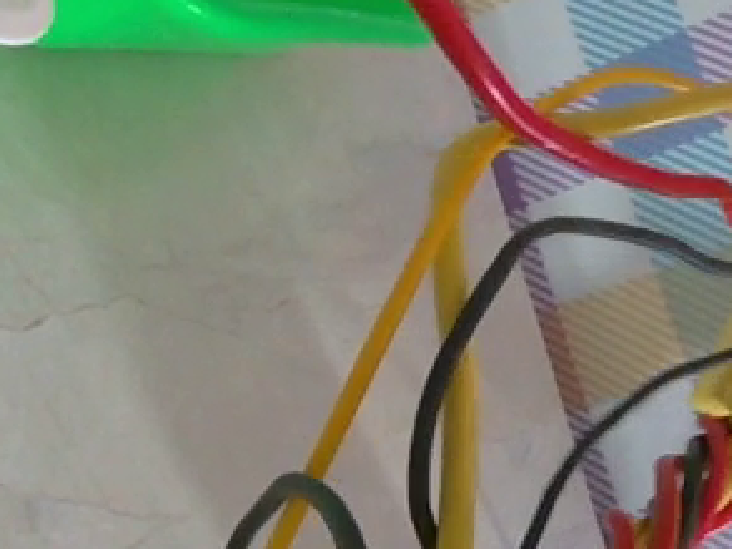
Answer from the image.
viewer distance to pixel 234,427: 41.3 centimetres
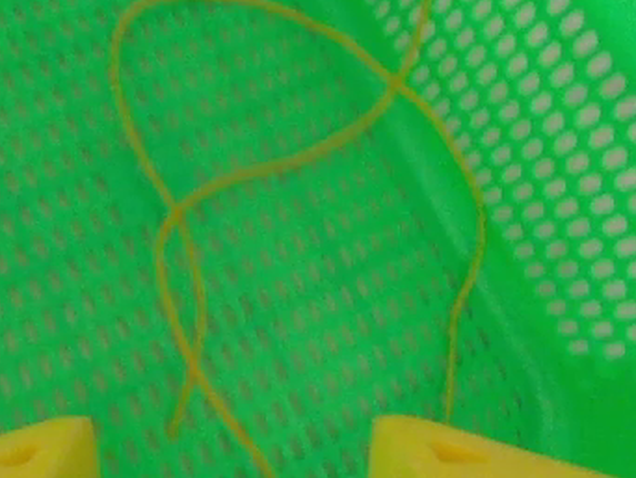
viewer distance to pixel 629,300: 23.8 centimetres
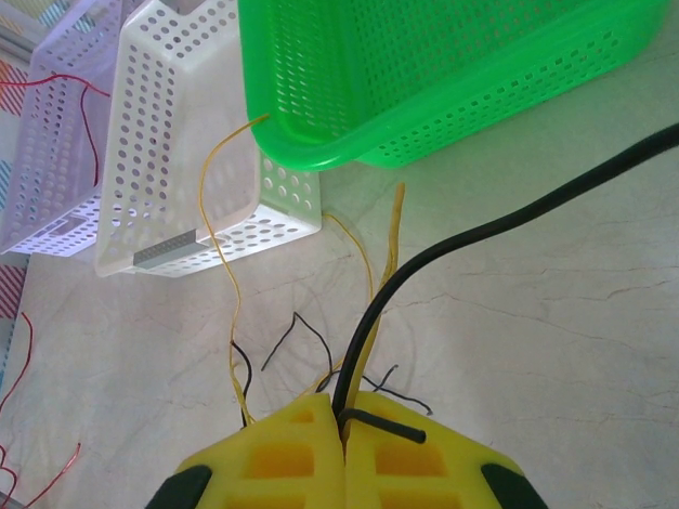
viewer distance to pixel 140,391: 44.0 centimetres
